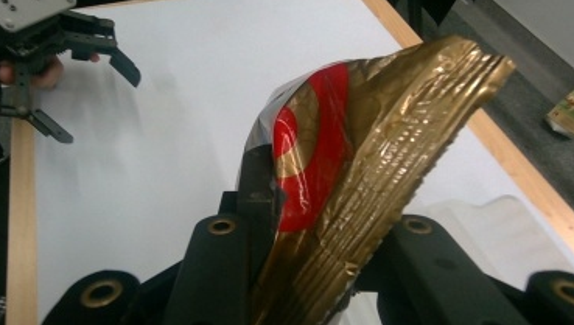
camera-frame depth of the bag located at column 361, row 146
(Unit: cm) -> 7.1
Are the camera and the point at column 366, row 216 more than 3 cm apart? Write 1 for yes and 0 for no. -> 1
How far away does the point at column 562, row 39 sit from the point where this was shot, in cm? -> 143.2
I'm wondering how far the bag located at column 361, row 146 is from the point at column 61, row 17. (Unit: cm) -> 36.2
